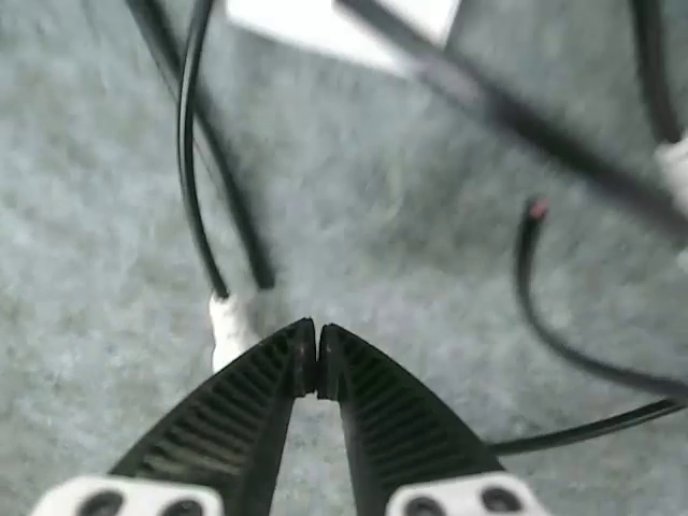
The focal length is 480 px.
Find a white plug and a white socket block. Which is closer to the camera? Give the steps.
White plug: at (232, 332), depth ≈ 15.3 cm
White socket block: at (316, 26), depth ≈ 11.3 cm
Comparison: 11.3 < 15.3
Answer: white socket block
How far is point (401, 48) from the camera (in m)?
0.115
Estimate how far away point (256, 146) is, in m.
0.126
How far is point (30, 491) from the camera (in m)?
0.188
